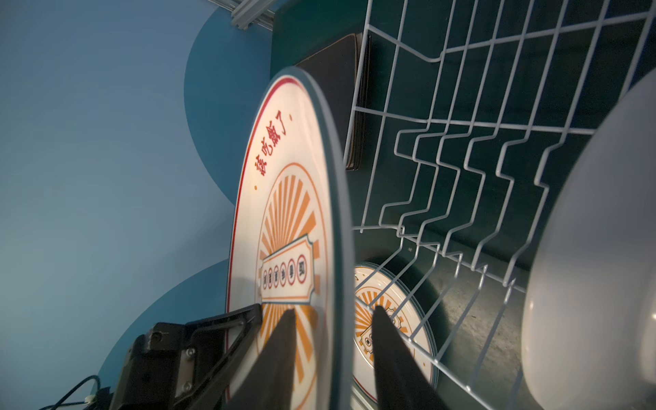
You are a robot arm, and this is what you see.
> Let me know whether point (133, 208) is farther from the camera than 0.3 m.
Yes.
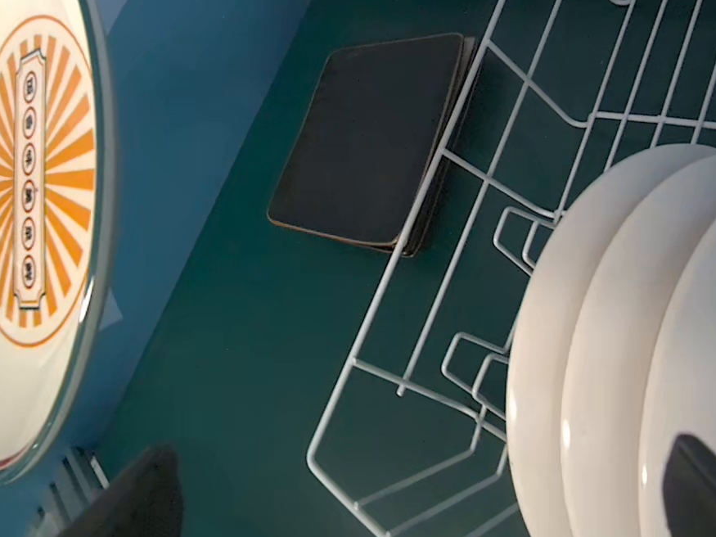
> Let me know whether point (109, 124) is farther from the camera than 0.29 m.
No.
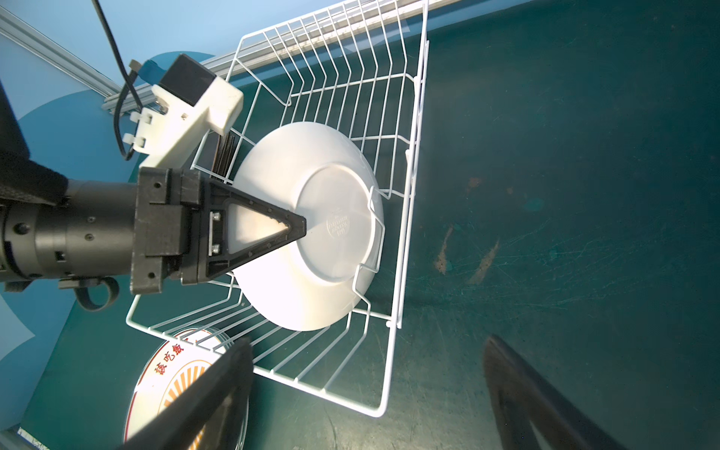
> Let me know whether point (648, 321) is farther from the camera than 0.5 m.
No.
